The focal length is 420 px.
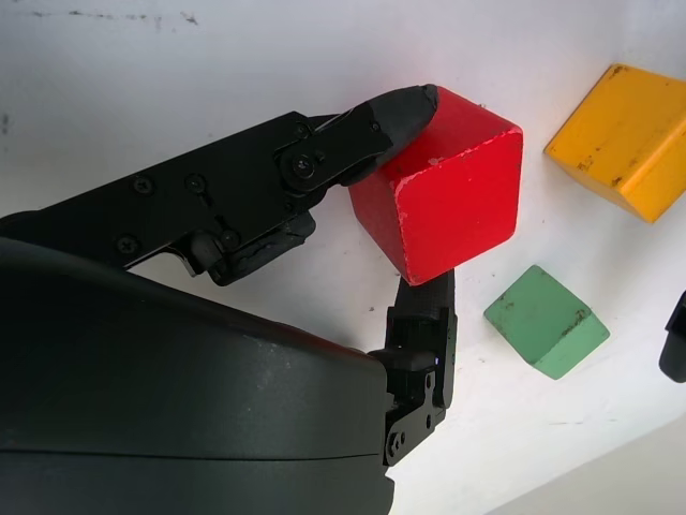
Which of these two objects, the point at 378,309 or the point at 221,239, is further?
the point at 378,309

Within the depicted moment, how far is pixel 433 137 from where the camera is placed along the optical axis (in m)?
0.130

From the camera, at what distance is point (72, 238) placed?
68 millimetres

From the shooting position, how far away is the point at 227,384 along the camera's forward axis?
64 mm

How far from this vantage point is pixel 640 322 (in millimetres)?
413

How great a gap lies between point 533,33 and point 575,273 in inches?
7.36

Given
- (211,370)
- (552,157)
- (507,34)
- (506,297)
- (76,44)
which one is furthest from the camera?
(506,297)

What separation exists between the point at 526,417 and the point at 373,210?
381mm

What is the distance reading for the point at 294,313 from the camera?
21.1cm

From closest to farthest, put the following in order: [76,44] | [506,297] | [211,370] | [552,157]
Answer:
1. [211,370]
2. [76,44]
3. [552,157]
4. [506,297]

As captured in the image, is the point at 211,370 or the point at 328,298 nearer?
the point at 211,370

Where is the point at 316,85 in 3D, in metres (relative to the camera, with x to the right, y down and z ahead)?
(-0.013, -0.062, 0.150)

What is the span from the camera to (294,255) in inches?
7.48

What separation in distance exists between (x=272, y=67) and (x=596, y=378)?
47.5 cm

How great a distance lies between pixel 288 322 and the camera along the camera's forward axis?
0.214 m

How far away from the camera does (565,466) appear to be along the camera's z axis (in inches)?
25.13

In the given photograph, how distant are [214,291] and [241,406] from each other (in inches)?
4.93

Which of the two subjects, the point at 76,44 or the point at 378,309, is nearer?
the point at 76,44

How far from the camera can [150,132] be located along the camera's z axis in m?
0.137

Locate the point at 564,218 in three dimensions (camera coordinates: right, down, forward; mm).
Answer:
(131, -25, 258)

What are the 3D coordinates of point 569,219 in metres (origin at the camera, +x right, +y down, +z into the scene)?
(0.135, -0.024, 0.261)

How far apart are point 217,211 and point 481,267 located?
0.201m

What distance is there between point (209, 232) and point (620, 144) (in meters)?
0.183
